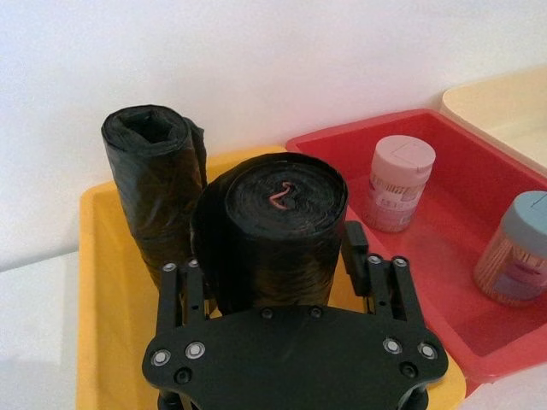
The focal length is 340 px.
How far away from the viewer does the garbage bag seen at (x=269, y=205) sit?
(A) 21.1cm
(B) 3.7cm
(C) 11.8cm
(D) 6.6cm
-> C
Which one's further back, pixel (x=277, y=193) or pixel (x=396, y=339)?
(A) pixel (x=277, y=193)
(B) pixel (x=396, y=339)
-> A
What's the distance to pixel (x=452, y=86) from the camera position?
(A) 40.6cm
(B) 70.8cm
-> A
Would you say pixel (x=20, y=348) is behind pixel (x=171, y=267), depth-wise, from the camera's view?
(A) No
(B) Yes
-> B
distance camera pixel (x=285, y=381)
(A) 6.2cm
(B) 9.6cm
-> B
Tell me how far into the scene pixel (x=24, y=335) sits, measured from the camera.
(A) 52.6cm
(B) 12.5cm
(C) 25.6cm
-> C
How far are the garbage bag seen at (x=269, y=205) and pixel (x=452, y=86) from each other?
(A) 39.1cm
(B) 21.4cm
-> A
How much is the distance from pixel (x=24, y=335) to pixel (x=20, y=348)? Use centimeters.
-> 1.1cm
